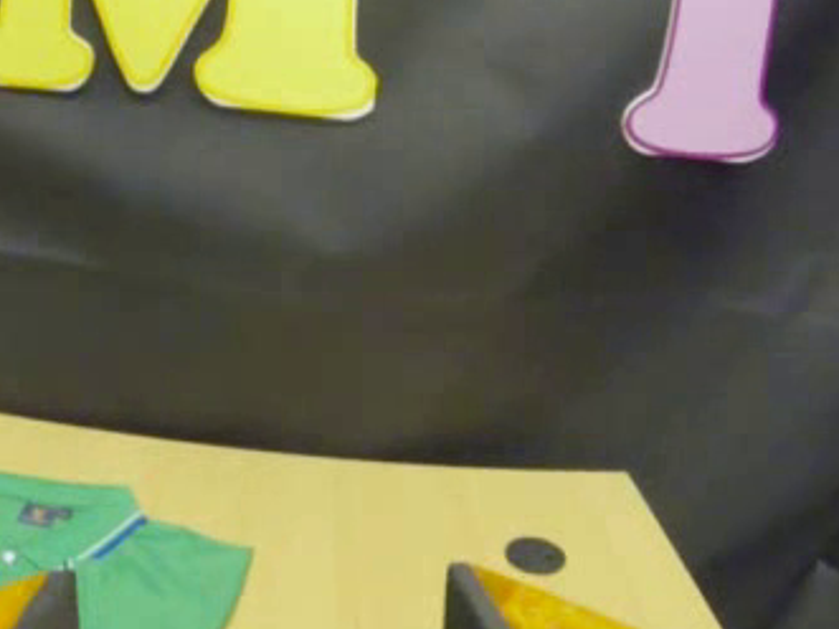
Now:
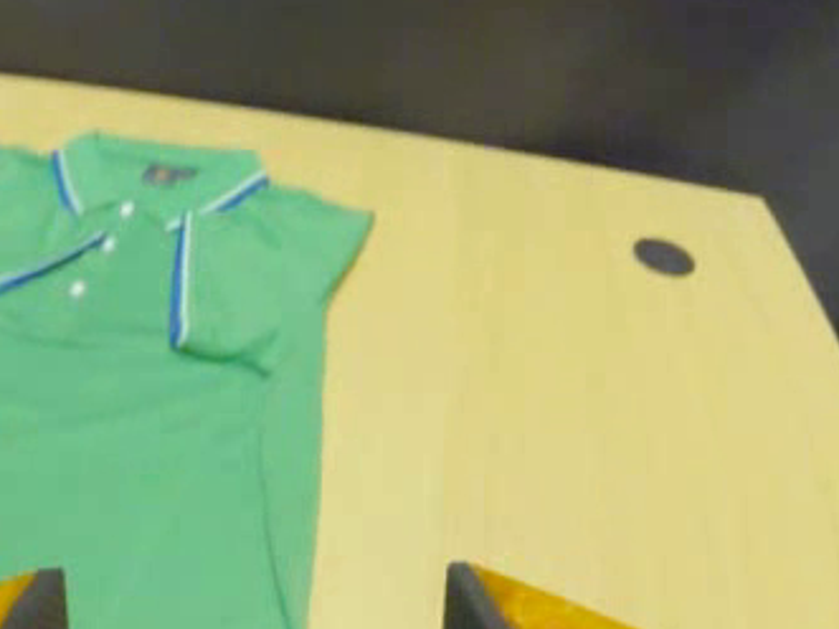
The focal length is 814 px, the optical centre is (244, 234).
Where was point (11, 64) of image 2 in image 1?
out of view
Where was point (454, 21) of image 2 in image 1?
[321, 342]
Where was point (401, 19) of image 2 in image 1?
[268, 341]
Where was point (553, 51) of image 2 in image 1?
[420, 365]
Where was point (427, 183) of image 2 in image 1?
[302, 511]
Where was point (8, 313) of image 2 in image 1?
out of view
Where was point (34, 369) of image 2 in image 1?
out of view
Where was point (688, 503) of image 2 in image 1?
out of view
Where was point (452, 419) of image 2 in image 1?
out of view
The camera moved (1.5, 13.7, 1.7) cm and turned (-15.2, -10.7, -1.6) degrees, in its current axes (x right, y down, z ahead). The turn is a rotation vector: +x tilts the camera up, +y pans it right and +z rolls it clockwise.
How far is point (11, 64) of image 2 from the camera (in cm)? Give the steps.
Same point in image 1: out of view, so can't triangulate
Depth by eye ≈ 81.1 cm
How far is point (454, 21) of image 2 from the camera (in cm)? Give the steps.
Same point in image 1: (321, 342)
Lens distortion: too large to triangulate
Depth by eye ≈ 67.9 cm
